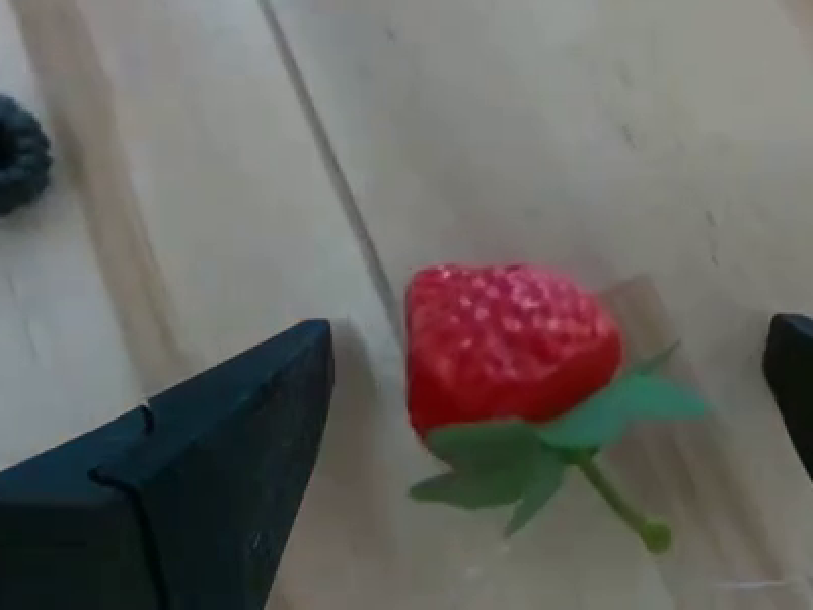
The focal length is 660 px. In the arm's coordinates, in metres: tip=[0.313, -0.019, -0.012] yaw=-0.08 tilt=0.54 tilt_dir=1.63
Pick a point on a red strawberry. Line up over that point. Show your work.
Red strawberry: at (515, 339)
Going straight down, the gripper lands at: (569, 355)
Error right in the picture ≈ -0.007 m
Error up in the picture ≈ 0.002 m
Picture right, in the arm's axes = (cos(yaw), sin(yaw)) = (cos(-0.08), sin(-0.08)) = (0.997, -0.080)
Picture up, in the arm's axes = (-sin(yaw), cos(yaw)) = (0.080, 0.997)
Move = error right × picture right + error up × picture up = -0.007 × (0.997, -0.080) + 0.002 × (0.080, 0.997) = (-0.007, 0.003) m
Target = tip + move = (0.313, -0.019) + (-0.007, 0.003) = (0.306, -0.016) m
Length of the move = √((-0.007)² + 0.003²) = 0.008 m
Lined up before moving (within 0.02 m)? 0.008 < 0.02, so yes
